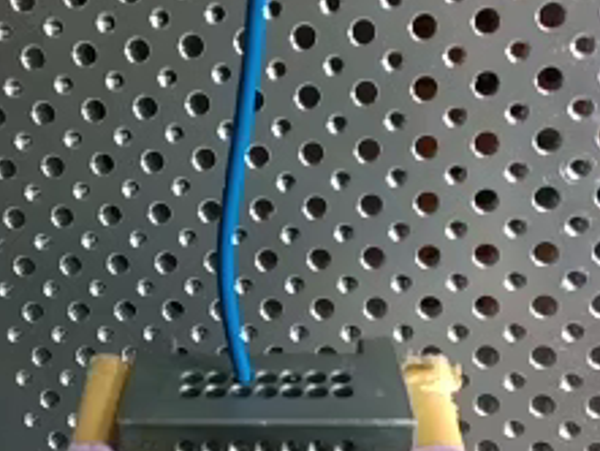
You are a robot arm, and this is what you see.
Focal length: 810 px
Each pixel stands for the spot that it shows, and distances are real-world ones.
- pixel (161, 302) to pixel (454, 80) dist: 13.9 cm
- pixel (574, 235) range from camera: 29.2 cm
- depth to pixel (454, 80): 28.2 cm
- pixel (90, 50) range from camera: 30.1 cm
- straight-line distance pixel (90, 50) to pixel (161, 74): 2.9 cm
